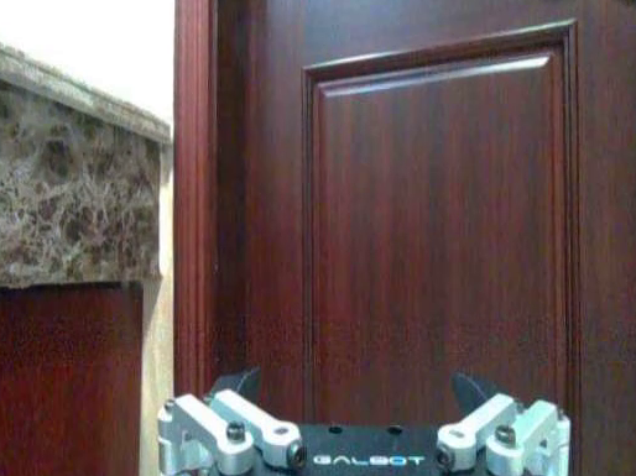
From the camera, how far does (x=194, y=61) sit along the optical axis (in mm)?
714

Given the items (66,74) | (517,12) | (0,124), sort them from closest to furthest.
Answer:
(0,124), (66,74), (517,12)

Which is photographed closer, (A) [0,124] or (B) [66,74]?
(A) [0,124]

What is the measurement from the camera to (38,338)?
22.49 inches

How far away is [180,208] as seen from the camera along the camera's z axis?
0.715m

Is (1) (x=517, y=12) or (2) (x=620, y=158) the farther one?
(1) (x=517, y=12)

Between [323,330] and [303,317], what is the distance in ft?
0.141

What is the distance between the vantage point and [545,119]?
623 mm

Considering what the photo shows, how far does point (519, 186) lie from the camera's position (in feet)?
2.078

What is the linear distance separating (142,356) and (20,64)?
0.416 meters

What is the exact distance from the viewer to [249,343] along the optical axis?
31.01 inches

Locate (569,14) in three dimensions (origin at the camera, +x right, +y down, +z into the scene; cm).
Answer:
(39.6, -26.4, 61.6)

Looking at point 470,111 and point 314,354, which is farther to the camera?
point 314,354

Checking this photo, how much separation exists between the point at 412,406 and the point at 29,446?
570 millimetres

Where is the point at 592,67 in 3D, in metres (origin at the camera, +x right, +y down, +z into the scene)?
(0.422, -0.197, 0.601)

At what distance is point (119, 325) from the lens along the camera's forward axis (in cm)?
69.8

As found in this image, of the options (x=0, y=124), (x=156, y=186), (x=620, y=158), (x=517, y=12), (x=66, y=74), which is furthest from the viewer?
(x=156, y=186)

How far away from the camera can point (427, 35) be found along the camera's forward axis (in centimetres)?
69.5

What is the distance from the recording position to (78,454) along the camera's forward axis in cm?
62.8

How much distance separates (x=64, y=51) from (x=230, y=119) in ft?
1.249

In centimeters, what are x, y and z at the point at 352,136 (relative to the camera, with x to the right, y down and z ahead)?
(6.2, -13.9, 73.6)

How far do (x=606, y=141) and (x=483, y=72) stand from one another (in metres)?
0.203

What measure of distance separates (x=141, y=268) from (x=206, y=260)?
0.107m
